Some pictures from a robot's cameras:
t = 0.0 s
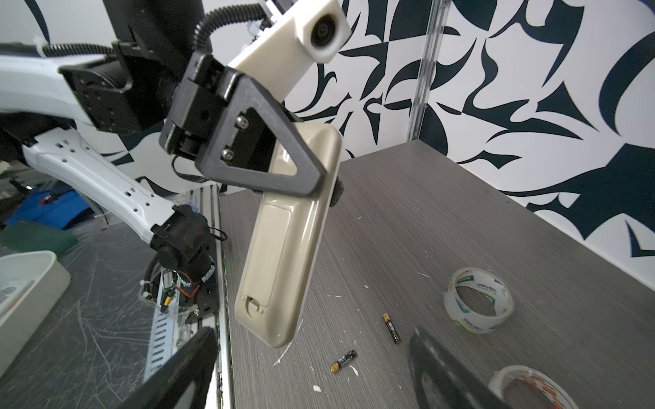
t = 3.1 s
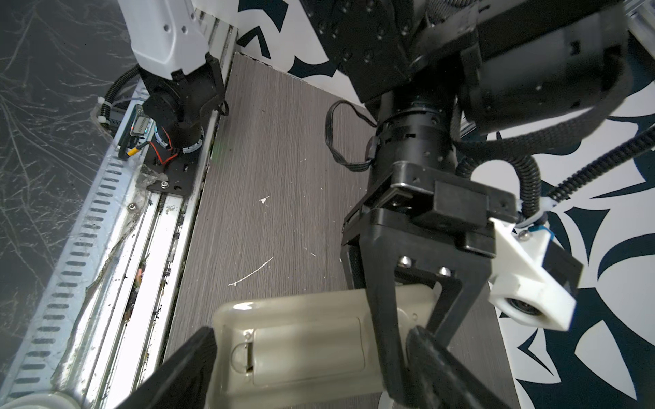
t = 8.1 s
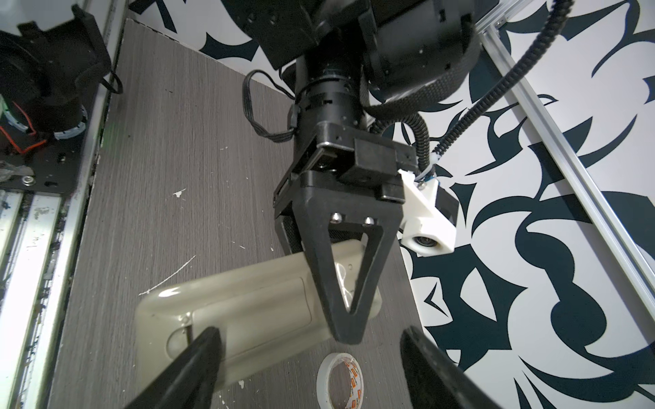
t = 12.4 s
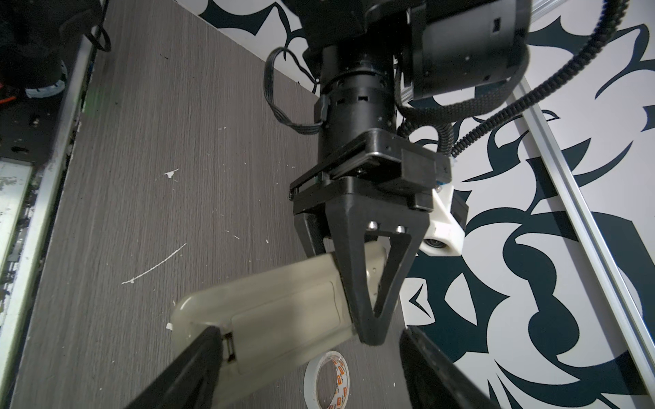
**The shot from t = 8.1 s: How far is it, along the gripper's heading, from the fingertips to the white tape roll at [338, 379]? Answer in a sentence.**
The gripper's remaining advance to be level with the white tape roll at [338, 379] is 180mm.

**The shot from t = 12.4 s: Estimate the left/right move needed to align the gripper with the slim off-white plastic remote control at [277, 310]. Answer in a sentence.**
The horizontal offset in the image from the tool tip to the slim off-white plastic remote control at [277, 310] is 16mm to the left.

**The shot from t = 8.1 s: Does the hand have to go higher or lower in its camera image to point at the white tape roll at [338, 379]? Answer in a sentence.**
Aiming the end effector at the white tape roll at [338, 379] requires, in the camera image, a move down.

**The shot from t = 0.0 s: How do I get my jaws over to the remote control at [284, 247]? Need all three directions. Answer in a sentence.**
For the jaws to reach the remote control at [284, 247], they need to travel 16mm to the left, 6mm up and 50mm forward.

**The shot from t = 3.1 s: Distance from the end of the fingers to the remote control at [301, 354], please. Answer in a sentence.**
The remote control at [301, 354] is located 28mm from the end effector's fingertips.

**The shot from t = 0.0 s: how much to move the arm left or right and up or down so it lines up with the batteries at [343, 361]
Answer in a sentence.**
Aligning the claw with the batteries at [343, 361] in the gripper's own frame takes 49mm to the right and 269mm down.

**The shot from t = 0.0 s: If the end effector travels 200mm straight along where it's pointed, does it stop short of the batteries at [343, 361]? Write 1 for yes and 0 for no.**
0

